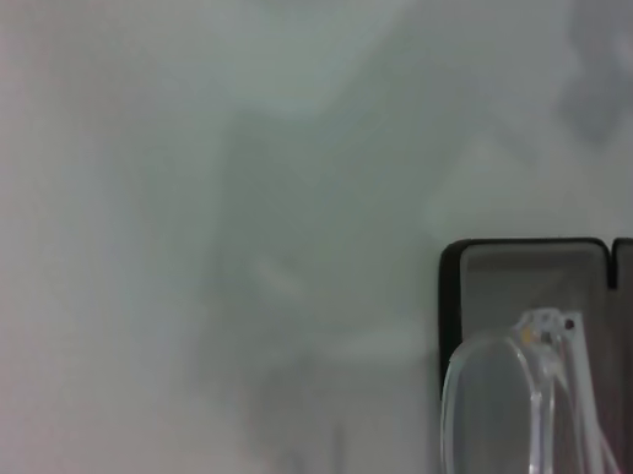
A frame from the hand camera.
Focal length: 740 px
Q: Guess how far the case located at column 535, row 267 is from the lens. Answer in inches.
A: 10.9 inches
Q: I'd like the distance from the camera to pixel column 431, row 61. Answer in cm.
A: 27.5 centimetres
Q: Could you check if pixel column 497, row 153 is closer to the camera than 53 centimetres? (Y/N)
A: Y
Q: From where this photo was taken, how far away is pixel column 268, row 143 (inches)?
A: 10.1 inches
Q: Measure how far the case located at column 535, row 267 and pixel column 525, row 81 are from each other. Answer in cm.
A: 7.3 centimetres
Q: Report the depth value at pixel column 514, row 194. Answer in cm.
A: 28.6 centimetres
